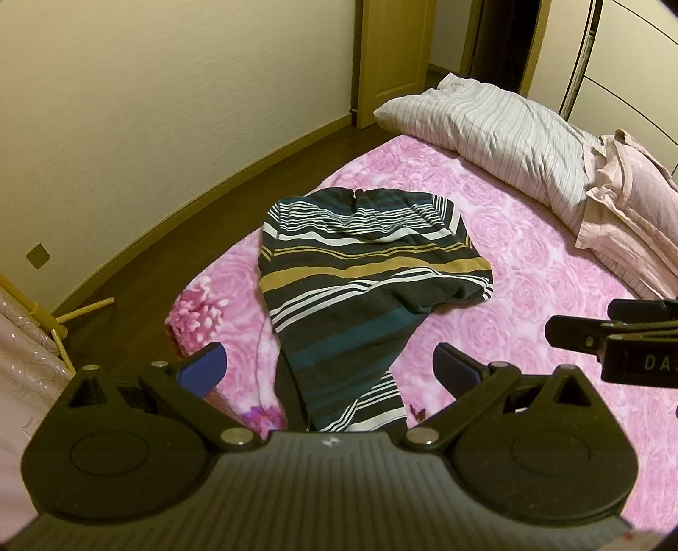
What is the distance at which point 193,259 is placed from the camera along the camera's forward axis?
1.266 m

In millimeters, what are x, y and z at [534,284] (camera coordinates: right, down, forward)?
(444, 19, 625)

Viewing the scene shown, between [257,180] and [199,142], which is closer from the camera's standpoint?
[199,142]

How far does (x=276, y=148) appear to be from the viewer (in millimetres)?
1496

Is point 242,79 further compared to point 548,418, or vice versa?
point 242,79

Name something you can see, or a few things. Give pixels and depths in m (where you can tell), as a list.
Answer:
- crumpled pale pink cloth (632, 199)
- striped grey-white pillow (500, 136): 0.723 m
- dark striped garment (365, 288): 0.516 m
- wooden stick (85, 310): 1.028 m
- pink rose-patterned bedcover (543, 297): 0.606 m

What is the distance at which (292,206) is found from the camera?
25.34 inches

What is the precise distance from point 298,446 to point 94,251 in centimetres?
135.6

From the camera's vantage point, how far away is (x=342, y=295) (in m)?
0.512

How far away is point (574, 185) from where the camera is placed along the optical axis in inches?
25.70

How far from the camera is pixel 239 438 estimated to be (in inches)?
2.39

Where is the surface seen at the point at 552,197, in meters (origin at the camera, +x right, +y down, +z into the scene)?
(0.575, -0.210, 0.698)

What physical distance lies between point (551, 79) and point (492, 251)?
1785mm

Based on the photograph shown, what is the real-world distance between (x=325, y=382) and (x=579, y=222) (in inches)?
29.57

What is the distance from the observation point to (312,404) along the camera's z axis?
1.428 feet

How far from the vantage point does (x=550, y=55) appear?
1320 mm

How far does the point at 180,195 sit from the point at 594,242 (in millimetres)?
1486

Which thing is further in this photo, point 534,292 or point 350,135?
point 350,135
